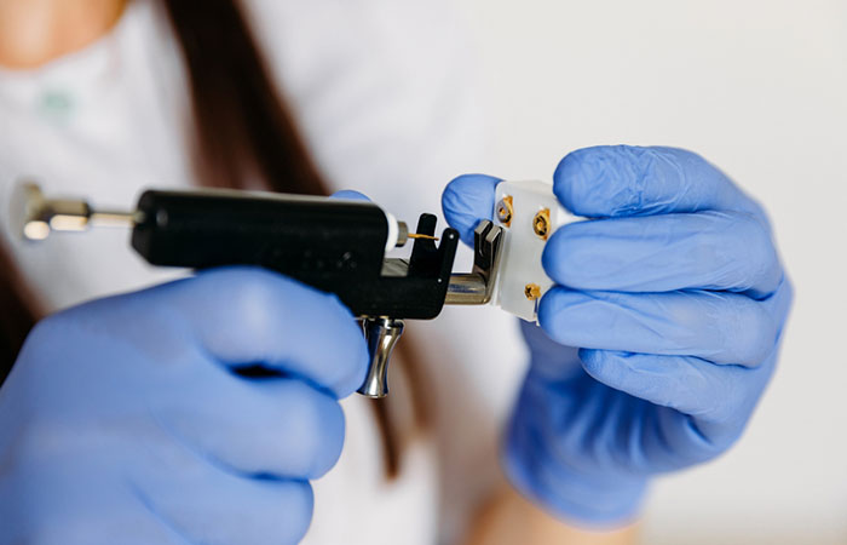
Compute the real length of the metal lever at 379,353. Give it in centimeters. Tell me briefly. The longest measurement of the metal lever at 379,353 is around 2.7 cm.
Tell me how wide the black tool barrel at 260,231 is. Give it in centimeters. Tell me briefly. Measured across, the black tool barrel at 260,231 comes to 2.2 cm.
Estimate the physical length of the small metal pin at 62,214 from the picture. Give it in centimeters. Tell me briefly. Measured end to end, the small metal pin at 62,214 is approximately 3.7 cm.
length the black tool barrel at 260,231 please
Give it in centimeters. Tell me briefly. The length of the black tool barrel at 260,231 is about 7.7 cm.
